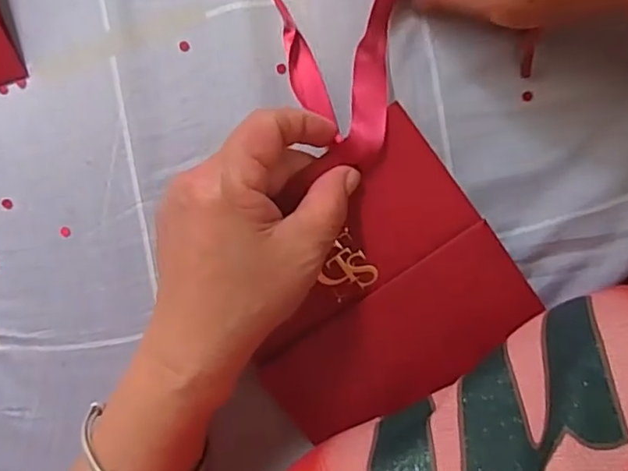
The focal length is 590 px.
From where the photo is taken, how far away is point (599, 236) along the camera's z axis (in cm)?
29.9

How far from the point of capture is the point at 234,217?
23.3 centimetres

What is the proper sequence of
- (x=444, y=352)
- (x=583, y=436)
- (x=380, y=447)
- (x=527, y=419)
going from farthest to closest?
(x=444, y=352), (x=380, y=447), (x=527, y=419), (x=583, y=436)

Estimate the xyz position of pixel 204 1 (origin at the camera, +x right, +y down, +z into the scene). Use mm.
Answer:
(-57, -121, 303)

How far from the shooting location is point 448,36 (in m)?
0.299

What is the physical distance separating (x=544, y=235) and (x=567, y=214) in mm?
15

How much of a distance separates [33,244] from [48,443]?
11.2 cm

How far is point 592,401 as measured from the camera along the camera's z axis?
222mm

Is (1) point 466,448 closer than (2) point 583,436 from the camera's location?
No

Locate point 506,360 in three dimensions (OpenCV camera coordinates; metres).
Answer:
(0.085, 0.055, 0.261)

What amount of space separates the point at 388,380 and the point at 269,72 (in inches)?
6.62

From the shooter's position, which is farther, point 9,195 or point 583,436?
point 9,195

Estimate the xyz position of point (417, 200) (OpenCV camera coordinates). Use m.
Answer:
(0.051, -0.017, 0.288)

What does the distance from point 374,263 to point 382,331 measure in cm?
3.4

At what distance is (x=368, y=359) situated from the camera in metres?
0.294

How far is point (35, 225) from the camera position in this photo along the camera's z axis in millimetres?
317

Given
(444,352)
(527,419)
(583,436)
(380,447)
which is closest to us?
(583,436)

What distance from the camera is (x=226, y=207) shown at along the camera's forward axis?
23.2 cm

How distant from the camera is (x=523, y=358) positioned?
0.255 m

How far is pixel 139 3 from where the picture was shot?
30.6 cm

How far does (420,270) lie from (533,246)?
6.1cm

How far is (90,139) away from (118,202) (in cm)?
3.6
